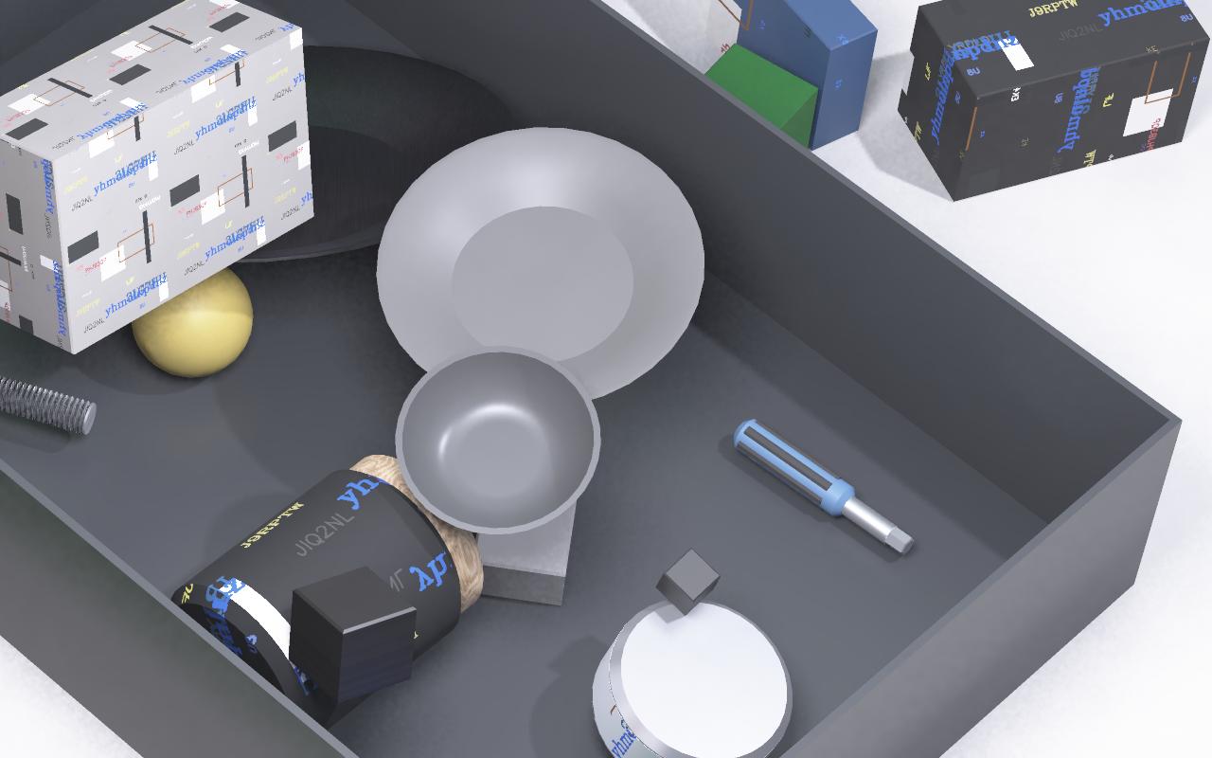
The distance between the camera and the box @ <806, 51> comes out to 2.24 meters.
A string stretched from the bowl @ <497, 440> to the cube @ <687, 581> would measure 0.11 meters.
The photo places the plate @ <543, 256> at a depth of 2.08 meters.
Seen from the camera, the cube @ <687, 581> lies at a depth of 2.00 meters.
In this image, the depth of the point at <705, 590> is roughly 2.00 meters.
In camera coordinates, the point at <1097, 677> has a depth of 2.08 meters.
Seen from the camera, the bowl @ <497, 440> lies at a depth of 2.01 meters.
